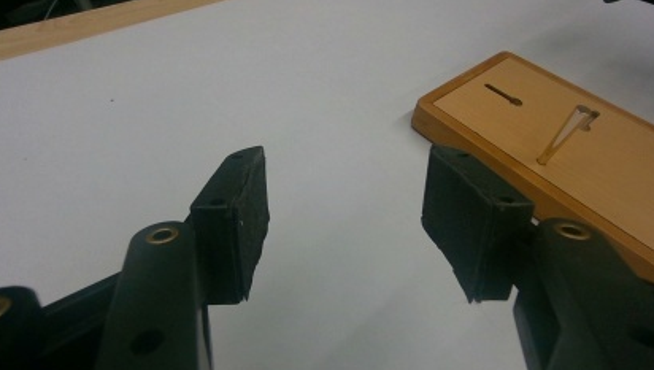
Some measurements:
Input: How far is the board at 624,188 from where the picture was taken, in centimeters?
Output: 20.9 centimeters
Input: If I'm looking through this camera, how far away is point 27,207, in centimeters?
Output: 19.1 centimeters
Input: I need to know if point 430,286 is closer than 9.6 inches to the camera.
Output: Yep
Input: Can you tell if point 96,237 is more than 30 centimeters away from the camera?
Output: Nope
